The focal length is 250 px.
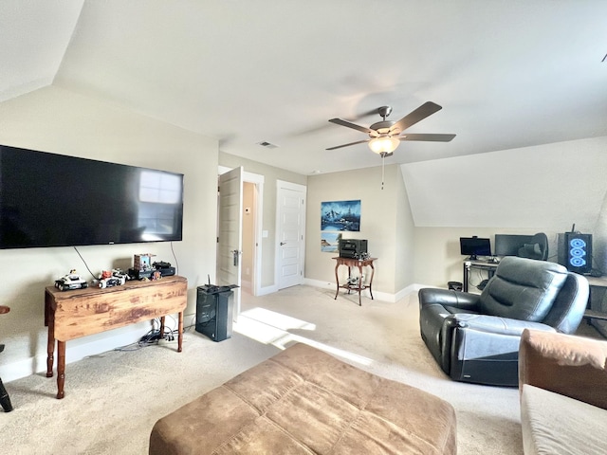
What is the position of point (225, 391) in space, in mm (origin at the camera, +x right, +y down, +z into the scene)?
(-383, 806, 1223)

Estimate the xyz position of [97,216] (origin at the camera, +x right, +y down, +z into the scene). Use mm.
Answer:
(-1833, -97, 2219)

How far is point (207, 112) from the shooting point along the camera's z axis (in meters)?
2.51

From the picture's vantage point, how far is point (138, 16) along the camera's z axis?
4.55ft

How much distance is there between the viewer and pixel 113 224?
231cm

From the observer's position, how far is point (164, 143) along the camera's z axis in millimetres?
2809

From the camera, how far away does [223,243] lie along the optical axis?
3.91m

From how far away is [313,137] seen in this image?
315 centimetres

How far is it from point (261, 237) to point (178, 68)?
304 cm

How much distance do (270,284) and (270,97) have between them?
11.3 feet

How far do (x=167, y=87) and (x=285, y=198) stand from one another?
10.00ft

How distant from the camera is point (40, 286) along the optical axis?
2094mm

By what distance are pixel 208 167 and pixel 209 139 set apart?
351mm

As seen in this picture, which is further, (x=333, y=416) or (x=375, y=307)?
(x=375, y=307)

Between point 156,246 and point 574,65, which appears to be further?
point 156,246

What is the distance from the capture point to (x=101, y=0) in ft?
4.22

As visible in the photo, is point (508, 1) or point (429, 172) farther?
point (429, 172)

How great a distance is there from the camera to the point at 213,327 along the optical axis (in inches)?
107

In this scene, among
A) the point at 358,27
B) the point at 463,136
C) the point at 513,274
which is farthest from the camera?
the point at 463,136

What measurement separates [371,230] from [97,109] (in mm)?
4102

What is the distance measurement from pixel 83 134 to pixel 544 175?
5592 mm

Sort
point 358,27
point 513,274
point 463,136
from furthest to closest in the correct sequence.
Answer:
point 463,136 → point 513,274 → point 358,27

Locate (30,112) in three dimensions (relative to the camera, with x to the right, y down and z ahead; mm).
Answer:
(-2212, -935, 2025)
